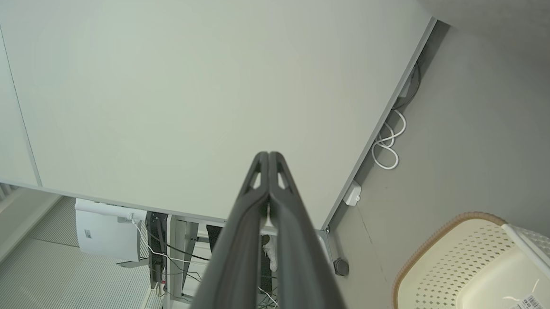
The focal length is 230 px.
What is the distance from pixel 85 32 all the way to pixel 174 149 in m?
0.413

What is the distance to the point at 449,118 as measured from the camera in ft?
1.978

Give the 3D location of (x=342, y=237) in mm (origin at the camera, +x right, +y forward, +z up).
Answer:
(294, 1036, -366)

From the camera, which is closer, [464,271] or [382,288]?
[464,271]

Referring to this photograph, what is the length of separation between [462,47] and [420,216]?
46.9 cm

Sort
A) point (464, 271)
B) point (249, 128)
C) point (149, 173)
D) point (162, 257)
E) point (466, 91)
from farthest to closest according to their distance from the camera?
point (162, 257)
point (149, 173)
point (249, 128)
point (466, 91)
point (464, 271)

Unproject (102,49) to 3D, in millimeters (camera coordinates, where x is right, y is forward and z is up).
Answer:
(-478, 611, 292)

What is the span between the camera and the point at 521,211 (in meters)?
0.412

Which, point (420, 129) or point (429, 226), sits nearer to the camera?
point (429, 226)

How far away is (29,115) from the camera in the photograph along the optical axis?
696 millimetres

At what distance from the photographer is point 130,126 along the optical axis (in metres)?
0.745

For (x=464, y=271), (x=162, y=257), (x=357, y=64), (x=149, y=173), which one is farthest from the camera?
(x=162, y=257)

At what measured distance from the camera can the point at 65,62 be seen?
0.619 metres

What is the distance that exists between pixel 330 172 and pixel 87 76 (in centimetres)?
85.4

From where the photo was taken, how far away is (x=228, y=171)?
2.850ft

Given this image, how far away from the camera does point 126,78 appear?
66.0cm

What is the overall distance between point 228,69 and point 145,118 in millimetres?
319

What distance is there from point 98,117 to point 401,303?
957 mm

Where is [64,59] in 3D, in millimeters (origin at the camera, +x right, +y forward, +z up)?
(-596, 615, 269)

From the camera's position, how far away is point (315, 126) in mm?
780

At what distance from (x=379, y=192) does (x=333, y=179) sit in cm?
16.7

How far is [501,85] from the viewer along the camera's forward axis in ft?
1.586

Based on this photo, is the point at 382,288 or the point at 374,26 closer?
the point at 374,26
